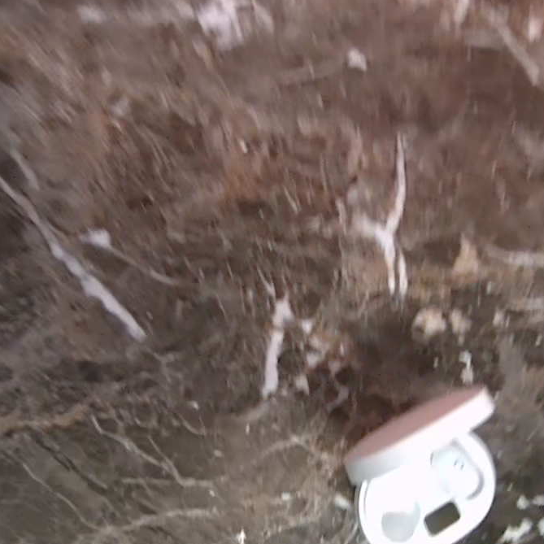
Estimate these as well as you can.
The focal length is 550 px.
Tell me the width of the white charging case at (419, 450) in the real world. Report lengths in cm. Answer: 5.9
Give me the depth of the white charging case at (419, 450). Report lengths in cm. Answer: 18.3
